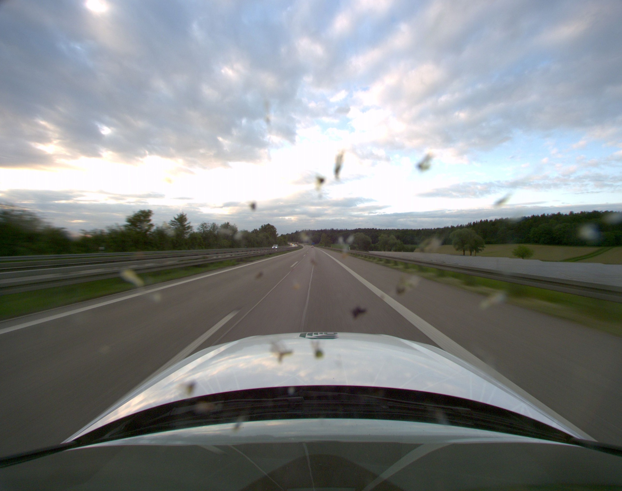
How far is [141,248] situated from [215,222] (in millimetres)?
28936

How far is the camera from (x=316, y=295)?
706 cm

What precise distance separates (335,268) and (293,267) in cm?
315

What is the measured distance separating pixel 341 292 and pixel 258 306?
280 centimetres

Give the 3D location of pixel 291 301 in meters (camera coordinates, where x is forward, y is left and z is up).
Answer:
(6.22, 0.63, -1.52)

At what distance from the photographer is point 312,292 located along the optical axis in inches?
294

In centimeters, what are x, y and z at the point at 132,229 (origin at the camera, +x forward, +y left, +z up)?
(3576, 2813, 228)

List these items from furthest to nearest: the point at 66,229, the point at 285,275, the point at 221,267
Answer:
the point at 66,229 > the point at 221,267 > the point at 285,275

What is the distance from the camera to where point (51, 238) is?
2425 cm

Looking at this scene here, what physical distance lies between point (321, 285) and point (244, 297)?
117 inches

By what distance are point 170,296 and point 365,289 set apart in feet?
20.1

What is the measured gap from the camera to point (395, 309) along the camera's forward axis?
5419mm

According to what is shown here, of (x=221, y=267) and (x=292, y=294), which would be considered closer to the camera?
(x=292, y=294)

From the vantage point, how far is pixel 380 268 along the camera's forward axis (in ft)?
48.9

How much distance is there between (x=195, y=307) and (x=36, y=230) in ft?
97.1

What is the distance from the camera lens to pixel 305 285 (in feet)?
28.7

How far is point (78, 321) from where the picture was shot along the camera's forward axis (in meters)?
4.72

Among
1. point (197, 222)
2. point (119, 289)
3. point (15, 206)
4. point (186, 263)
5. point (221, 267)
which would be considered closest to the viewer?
point (119, 289)

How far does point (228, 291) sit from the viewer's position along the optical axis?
7.89 metres

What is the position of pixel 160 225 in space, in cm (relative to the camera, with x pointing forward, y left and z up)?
(4822, 3205, 371)

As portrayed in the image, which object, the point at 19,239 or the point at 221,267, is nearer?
the point at 221,267

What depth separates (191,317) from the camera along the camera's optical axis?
493cm

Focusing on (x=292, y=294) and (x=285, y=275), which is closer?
(x=292, y=294)
